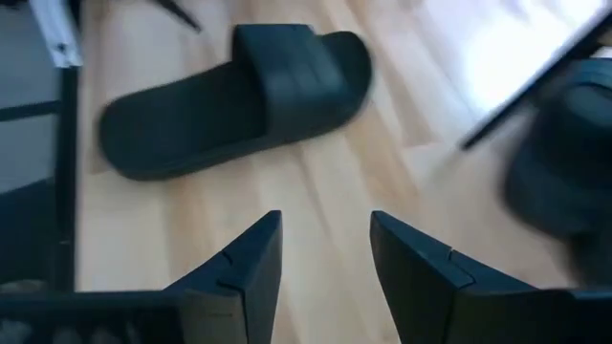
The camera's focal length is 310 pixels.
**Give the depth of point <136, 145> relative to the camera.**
23.6 centimetres

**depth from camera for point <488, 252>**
25.5 centimetres

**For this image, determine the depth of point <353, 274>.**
23.8 centimetres

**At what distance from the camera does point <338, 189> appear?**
26.9 centimetres

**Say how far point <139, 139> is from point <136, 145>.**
0.5 centimetres

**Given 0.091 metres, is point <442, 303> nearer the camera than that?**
Yes

